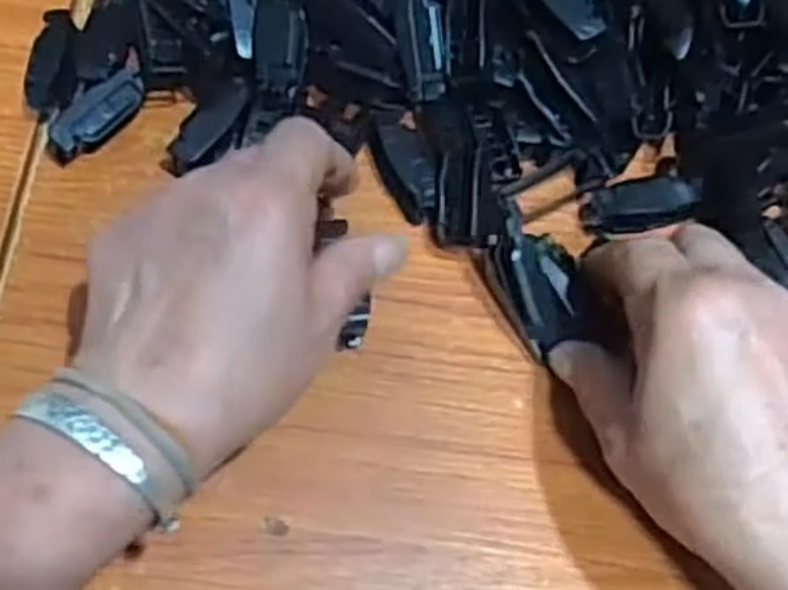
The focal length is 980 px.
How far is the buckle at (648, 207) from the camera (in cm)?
40.1
